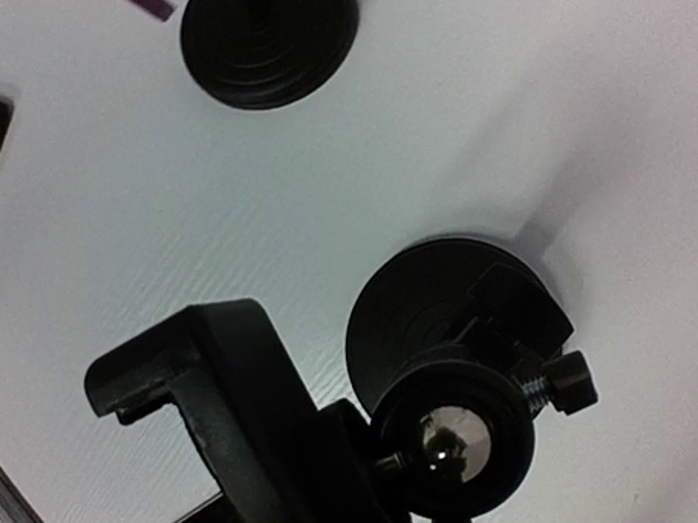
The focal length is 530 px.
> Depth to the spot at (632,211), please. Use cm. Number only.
26
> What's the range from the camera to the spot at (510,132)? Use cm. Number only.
27
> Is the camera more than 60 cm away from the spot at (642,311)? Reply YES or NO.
NO
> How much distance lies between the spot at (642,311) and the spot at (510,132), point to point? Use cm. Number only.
12
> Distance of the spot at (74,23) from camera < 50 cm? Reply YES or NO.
YES
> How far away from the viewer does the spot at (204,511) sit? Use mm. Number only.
299
